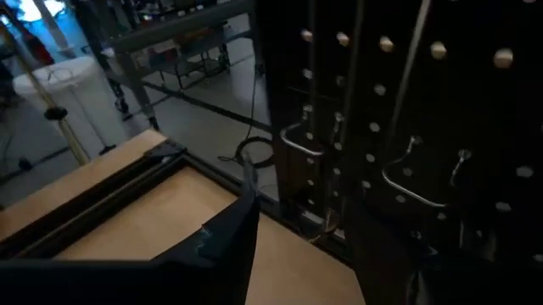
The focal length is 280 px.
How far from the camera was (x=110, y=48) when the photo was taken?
180.4cm

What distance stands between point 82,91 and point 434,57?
1.959 metres

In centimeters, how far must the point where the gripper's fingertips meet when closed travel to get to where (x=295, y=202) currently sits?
24.5

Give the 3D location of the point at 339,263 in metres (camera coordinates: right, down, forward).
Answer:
(0.078, 0.131, 0.325)

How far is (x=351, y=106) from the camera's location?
216mm

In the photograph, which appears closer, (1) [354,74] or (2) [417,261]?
(2) [417,261]

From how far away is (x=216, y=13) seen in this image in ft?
6.889

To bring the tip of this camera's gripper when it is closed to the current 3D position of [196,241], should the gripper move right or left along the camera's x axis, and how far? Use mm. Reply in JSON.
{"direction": "left", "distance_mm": 29}

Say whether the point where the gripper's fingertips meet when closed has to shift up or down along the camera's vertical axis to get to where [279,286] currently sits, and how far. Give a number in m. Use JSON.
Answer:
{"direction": "down", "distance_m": 0.134}

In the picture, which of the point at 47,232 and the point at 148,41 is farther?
the point at 148,41

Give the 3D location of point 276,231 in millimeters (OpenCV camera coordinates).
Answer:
(3, 105, 371)

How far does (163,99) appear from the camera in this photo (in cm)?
244.9

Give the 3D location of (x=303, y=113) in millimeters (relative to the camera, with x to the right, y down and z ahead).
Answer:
(27, -38, 257)

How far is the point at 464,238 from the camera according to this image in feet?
0.652

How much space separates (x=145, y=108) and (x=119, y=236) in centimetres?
176.4

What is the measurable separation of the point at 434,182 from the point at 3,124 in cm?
338.5

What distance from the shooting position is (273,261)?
1.109 feet

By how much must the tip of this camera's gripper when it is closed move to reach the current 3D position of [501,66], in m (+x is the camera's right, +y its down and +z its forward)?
(0.107, -0.063, 0.031)

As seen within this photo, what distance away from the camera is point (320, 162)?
27.7 centimetres

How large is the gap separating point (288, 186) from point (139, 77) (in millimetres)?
1905

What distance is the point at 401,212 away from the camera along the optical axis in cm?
23.8

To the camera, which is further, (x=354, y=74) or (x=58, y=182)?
(x=58, y=182)

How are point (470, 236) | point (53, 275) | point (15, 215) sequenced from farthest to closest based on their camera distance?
point (15, 215) > point (470, 236) > point (53, 275)

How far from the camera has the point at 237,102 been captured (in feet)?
7.403

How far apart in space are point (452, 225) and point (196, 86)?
263.3cm

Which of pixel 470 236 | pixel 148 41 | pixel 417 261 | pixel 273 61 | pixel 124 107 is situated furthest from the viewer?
pixel 124 107

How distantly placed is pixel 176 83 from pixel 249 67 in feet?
2.418
